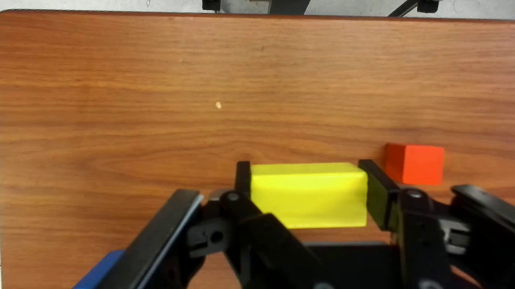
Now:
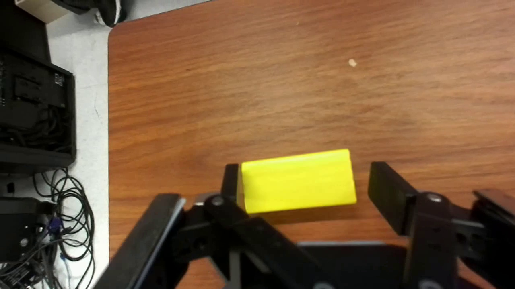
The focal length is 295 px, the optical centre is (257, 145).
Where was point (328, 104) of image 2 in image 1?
[195, 135]
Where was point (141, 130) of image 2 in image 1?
[29, 128]
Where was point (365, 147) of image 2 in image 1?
[217, 172]
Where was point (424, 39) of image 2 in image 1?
[272, 98]
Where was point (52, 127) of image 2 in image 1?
out of view
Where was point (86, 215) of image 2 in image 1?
out of view
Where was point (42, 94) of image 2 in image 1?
out of view
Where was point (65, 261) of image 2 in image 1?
out of view
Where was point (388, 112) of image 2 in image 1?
[237, 149]
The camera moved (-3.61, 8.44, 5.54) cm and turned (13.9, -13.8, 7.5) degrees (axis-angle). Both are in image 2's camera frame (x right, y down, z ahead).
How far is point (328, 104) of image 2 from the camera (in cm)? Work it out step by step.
Match in image 1: (195, 135)
Lens distortion: small
Without the rotation = (195, 135) rotated by (-13.9, 13.8, -7.5) degrees = (270, 211)
Disparity in y = 211 - 104 = 107 px
Pixels from centre = 211 - 145 = 66 px
Depth = (focal length * move down - pixels from centre * move ahead) / disparity = (295 * 8.44 - 66 * 5.54) / 107 = (2489.8 - 365.64) / 107 = 2124.16 / 107 = 19.9 cm
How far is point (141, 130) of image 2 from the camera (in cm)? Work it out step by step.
Match in image 1: (29, 128)
Lens distortion: small
Without the rotation = (29, 128) rotated by (-13.9, 13.8, -7.5) degrees = (126, 220)
Disparity in y = 220 - 130 = 90 px
Pixels from centre = 220 - 145 = 75 px
Depth = (focal length * move down - pixels from centre * move ahead) / disparity = (295 * 8.44 - 75 * 5.54) / 90 = (2489.8 - 415.5) / 90 = 2074.3 / 90 = 23.0 cm
